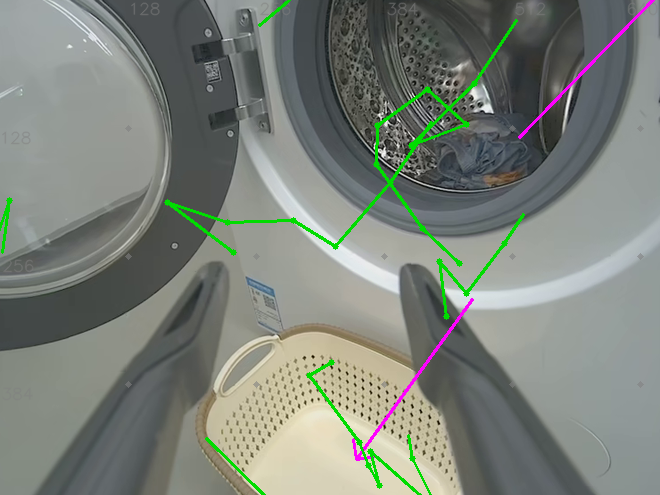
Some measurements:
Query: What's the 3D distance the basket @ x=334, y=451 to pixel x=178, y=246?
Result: Around 0.361 m.
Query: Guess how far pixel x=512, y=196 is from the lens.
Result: Around 0.417 m.
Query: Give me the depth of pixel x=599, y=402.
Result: Around 0.459 m.
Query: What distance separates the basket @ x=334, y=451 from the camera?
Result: Around 0.627 m.
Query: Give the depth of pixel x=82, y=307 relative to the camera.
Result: Around 0.478 m.
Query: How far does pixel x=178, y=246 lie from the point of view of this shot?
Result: Around 0.526 m.
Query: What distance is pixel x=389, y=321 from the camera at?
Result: Around 0.575 m.
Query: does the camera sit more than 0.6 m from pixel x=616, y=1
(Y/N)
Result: N.
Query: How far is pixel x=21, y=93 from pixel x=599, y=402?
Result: Around 0.618 m.
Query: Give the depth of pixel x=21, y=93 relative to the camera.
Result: Around 0.353 m.
